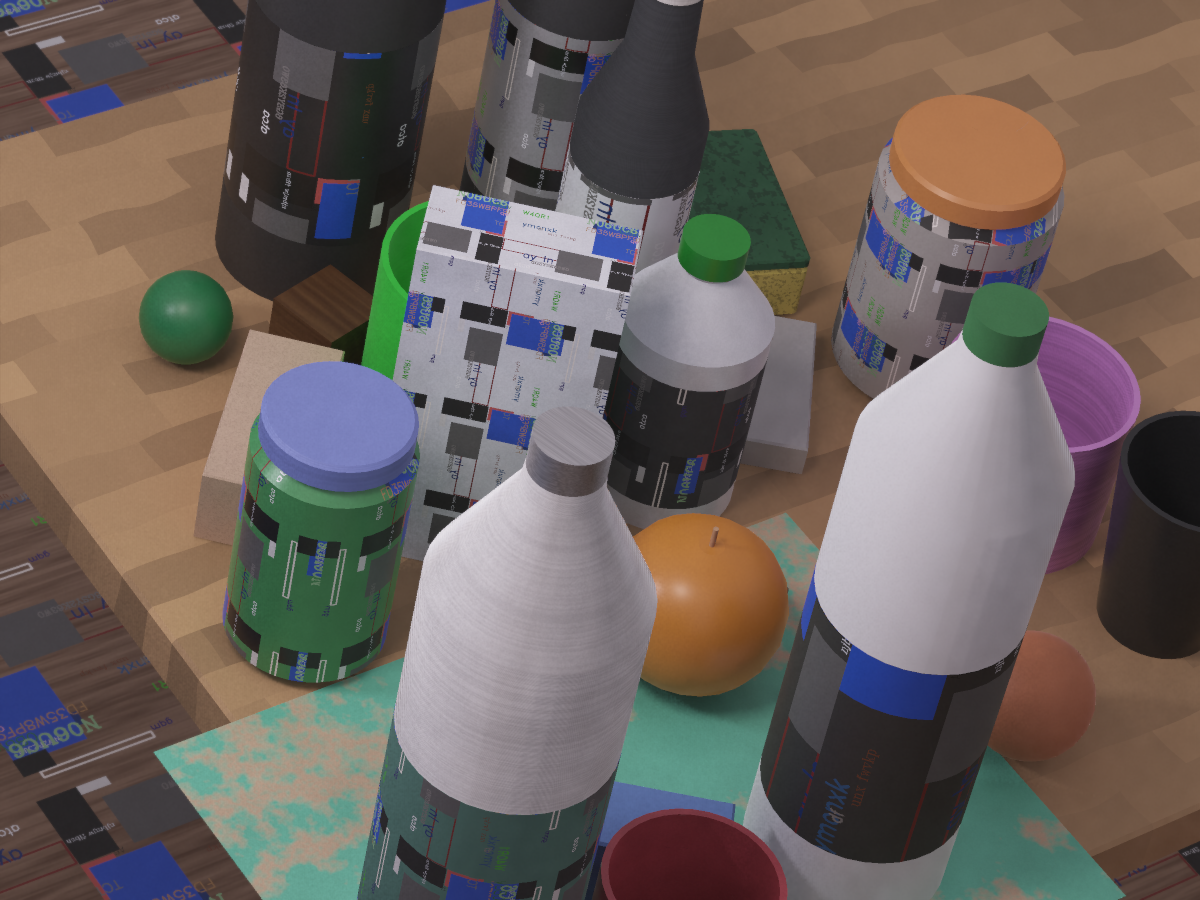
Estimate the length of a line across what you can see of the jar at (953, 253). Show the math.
Physical span ≈ 8.6 cm
Edges: (860, 228), (1040, 278)
Span in the image = sqrt((1040 - 860)^2 + (278 - 228)^2) = 187 px
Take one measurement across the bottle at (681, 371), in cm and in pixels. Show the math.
Physical span ≈ 6.5 cm
Edges: (617, 357), (759, 389)
Span in the image = sqrt((759 - 617)^2 + (389 - 357)^2) = 146 px
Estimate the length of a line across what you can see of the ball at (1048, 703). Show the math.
Physical span ≈ 5.3 cm
Edges: (1029, 761), (1069, 644)
Span in the image = sqrt((1069 - 1029)^2 + (761 - 644)^2) = 124 px
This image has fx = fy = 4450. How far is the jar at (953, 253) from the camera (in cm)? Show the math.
Distance = focal length * physical span / span in the image = 4450 * 8.6 / 187 = 204.7 cm
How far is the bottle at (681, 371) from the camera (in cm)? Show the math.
Distance = focal length * physical span / span in the image = 4450 * 6.5 / 146 = 198.1 cm
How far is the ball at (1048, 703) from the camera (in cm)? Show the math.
Distance = focal length * physical span / span in the image = 4450 * 5.3 / 124 = 190.2 cm
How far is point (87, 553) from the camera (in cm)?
195.9
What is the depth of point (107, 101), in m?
3.481
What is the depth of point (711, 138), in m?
2.152
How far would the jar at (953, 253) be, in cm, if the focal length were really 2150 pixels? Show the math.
Distance = focal length * physical span / span in the image = 2150 * 8.6 / 187 = 98.9 cm
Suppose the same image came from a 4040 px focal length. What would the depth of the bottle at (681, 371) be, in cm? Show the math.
Distance = focal length * physical span / span in the image = 4040 * 6.5 / 146 = 179.9 cm
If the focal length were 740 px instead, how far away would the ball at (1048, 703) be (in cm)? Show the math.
Distance = focal length * physical span / span in the image = 740 * 5.3 / 124 = 31.6 cm
